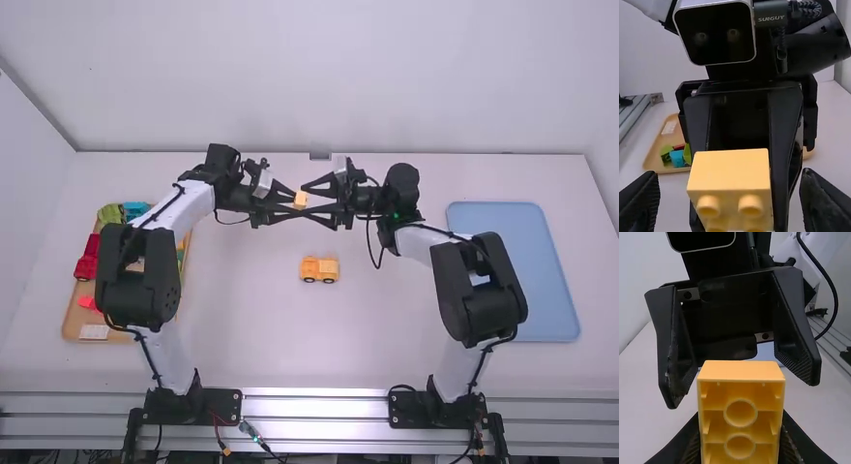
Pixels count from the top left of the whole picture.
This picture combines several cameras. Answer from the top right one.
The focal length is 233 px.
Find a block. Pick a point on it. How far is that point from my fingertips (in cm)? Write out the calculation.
Where the fingertips would meet: at (728, 182), depth ~ 9.5 cm
Block: at (729, 171), depth ~ 9.1 cm
Forward = object depth - fingertip depth = 9.1 - 9.5 = -0.4 cm
Right of the fingertips ~ 0.0 cm
Down from the fingertips ~ -0.6 cm
Total distance = sqrt(forward**2 + right**2 + down**2) = sqrt((-0.4)**2 + 0.0**2 + (-0.6)**2) = 0.7 cm
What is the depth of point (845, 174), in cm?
42.9
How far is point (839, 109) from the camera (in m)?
0.64
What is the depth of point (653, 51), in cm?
80.1
